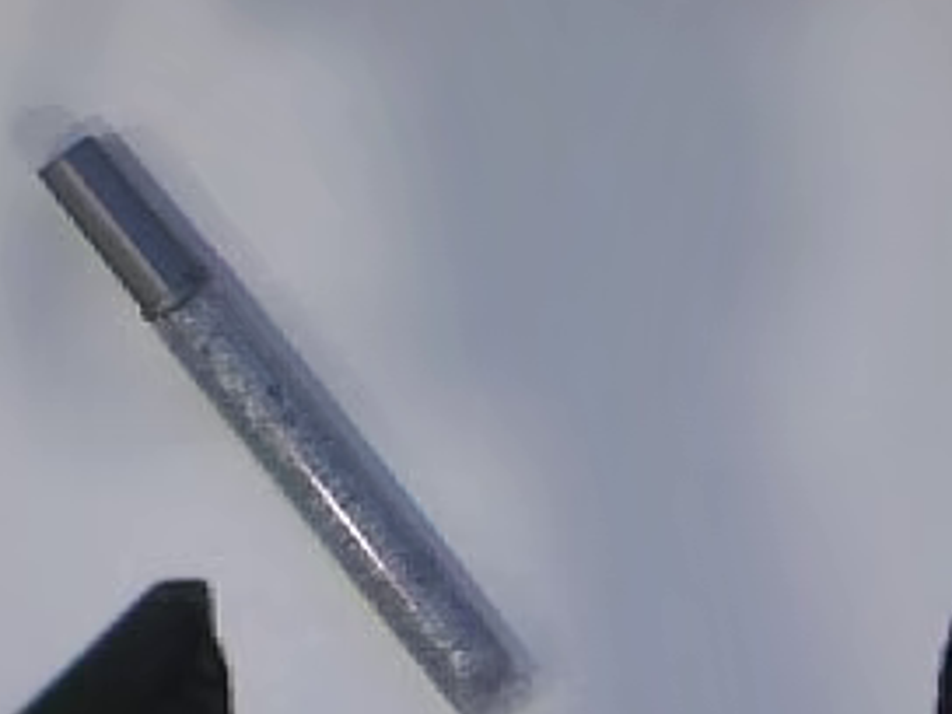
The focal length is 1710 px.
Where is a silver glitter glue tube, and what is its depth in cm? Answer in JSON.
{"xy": [218, 330], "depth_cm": 30.1}
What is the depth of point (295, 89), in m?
0.308
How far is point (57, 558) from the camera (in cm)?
31.1
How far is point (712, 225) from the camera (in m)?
0.321
